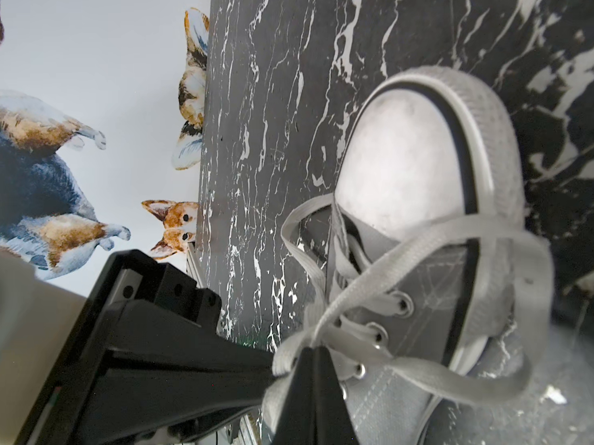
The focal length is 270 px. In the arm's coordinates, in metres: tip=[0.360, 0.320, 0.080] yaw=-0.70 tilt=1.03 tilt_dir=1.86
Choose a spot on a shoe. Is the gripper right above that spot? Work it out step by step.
Shoe: pixel (436, 257)
Where the gripper would land: (357, 352)
Offset right in the picture ≈ 0.024 m
Offset up in the picture ≈ 0.035 m
Picture right, in the arm's axes = (cos(yaw), sin(yaw)) = (cos(-0.70), sin(-0.70)) = (0.765, -0.644)
Picture up, in the arm's axes = (-sin(yaw), cos(yaw)) = (0.644, 0.765)
Move = offset right * picture right + offset up * picture up = 0.024 * (0.765, -0.644) + 0.035 * (0.644, 0.765) = (0.041, 0.011) m
New position = tip + move = (0.360, 0.320) + (0.041, 0.011) = (0.401, 0.331) m
Length of the move = sqrt(0.041^2 + 0.011^2) = 0.042 m
Lined up (within 0.02 m)? 0.042 >= 0.02, so no
